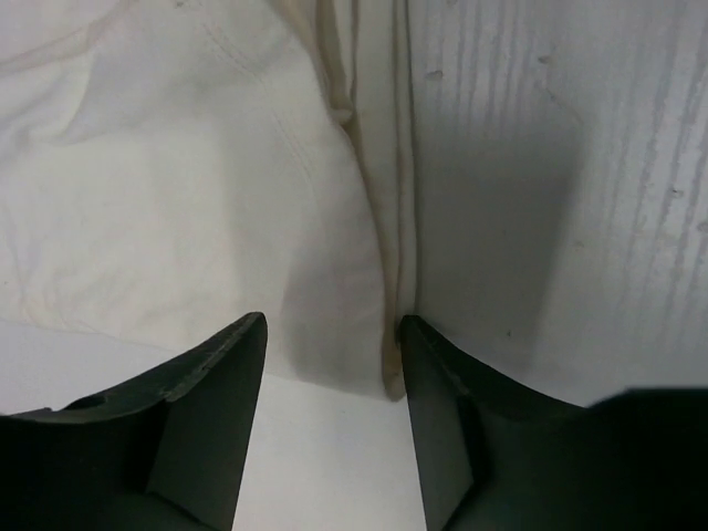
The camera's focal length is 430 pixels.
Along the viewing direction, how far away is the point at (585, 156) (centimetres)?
About 10.7 centimetres from the camera.
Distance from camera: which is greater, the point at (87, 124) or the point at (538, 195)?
The point at (87, 124) sits farther back.
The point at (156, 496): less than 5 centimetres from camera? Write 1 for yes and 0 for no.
0
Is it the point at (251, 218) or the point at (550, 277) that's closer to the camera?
It's the point at (550, 277).
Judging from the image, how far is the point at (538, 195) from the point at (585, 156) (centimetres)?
Straight line: 1.5 centimetres.
